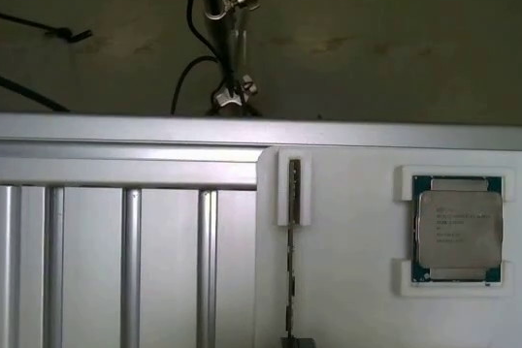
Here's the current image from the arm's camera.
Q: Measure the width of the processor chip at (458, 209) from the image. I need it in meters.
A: I'd estimate 0.043 meters.
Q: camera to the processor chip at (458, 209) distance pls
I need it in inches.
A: I'd say 7.2 inches.
